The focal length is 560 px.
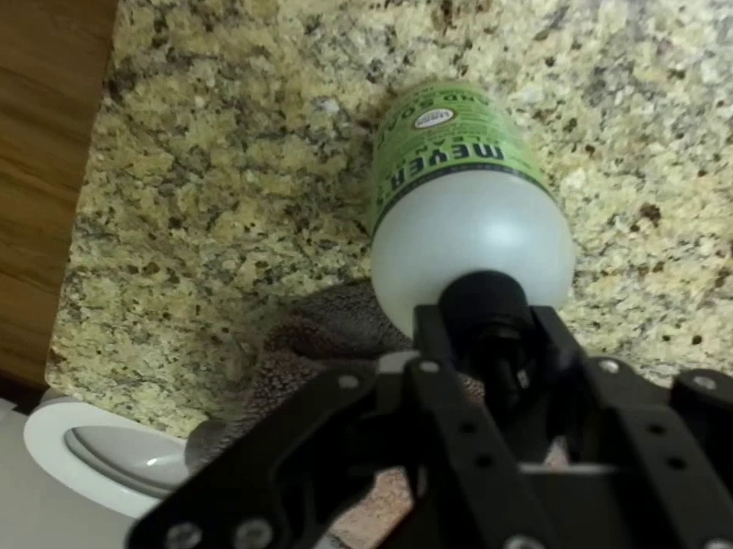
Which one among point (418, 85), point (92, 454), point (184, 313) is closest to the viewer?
point (418, 85)

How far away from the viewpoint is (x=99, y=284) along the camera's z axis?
352mm

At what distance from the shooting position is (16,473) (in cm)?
131.2

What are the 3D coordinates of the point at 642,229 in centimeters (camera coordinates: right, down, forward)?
(14.5, -2.4, 28.8)

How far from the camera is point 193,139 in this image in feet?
0.964

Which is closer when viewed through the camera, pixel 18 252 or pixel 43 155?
pixel 43 155

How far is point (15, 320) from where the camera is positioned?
5.315 ft

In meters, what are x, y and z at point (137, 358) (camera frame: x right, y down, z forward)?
(-0.153, 0.057, 0.381)

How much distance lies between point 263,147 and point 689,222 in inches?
8.77

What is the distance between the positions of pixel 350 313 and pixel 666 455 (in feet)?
0.771

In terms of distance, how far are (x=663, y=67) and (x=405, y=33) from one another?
0.384ft

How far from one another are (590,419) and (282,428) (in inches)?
2.56

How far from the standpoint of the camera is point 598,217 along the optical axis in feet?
0.944

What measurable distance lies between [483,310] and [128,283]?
0.265 metres

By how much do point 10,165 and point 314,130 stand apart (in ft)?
4.477

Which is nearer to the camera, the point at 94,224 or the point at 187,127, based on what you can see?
the point at 187,127

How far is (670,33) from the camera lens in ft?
0.785

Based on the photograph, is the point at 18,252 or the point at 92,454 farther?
the point at 18,252

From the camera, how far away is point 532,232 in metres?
0.168

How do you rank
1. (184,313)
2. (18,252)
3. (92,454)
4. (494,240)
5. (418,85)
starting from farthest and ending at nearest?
(18,252) → (92,454) → (184,313) → (418,85) → (494,240)

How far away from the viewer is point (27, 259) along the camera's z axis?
1502 mm

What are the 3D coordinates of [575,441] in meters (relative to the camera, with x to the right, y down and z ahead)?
(0.049, 0.039, 0.130)

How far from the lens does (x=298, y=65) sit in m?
0.268
